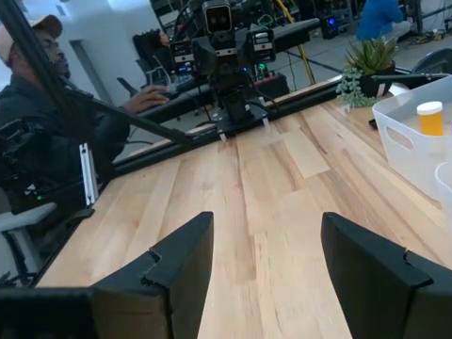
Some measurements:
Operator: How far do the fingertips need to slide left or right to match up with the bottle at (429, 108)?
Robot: right: 209 mm
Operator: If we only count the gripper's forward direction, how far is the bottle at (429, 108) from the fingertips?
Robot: ~266 mm
